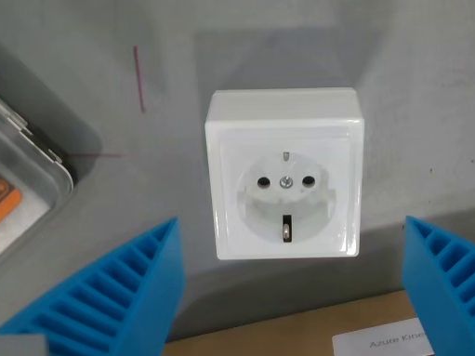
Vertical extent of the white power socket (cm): 5.0
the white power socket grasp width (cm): 6.0
